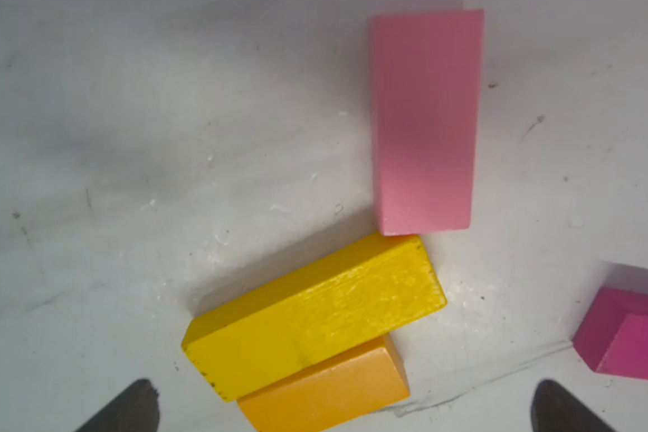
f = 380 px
Query: So which is further, the pink block at <423, 47> or the magenta block at <643, 336>? Answer in a sentence.
Result: Of the pair the pink block at <423, 47> and the magenta block at <643, 336>, the one farther out is the magenta block.
Query: Along the viewing direction, how far away is the yellow block at <371, 287>? Answer in a sentence.
Result: The yellow block at <371, 287> has a depth from the camera of 126 mm.
Query: Wider than 60 mm? I mean the pink block at <423, 47>. Yes or no?
Result: No.
Query: I need the width of the yellow block at <371, 287>. Answer in a sentence.
Result: Measured across, the yellow block at <371, 287> comes to 32 mm.
Query: camera to the orange block at <356, 383> distance pls
Answer in a sentence.
Result: The orange block at <356, 383> sits 141 mm from the camera.
